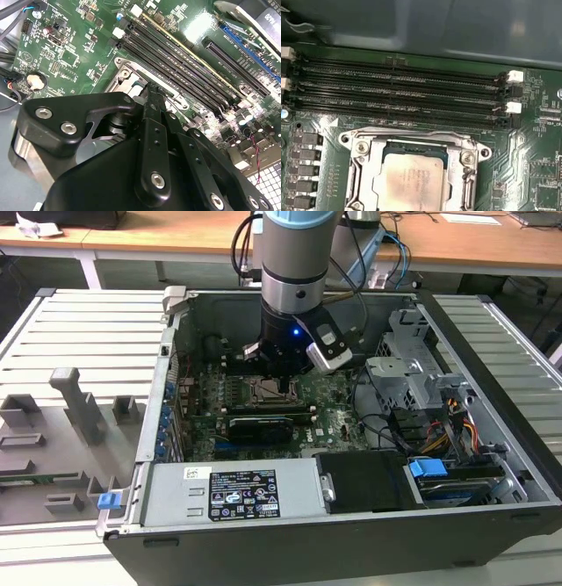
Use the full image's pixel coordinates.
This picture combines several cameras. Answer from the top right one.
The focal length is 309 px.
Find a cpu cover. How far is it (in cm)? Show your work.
Location: (462, 182)
Endpoints: (347, 182), (475, 192)
Apparent span = √((475 - 347)² + (192 - 182)²) = 128 px
True span ≈ 8.3 cm
Distance = focal length × true span / apparent span = 309 × 8.3 / 128 = 20.0 cm
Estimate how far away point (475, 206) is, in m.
0.205
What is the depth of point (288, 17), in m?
0.183
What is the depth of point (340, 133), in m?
0.206
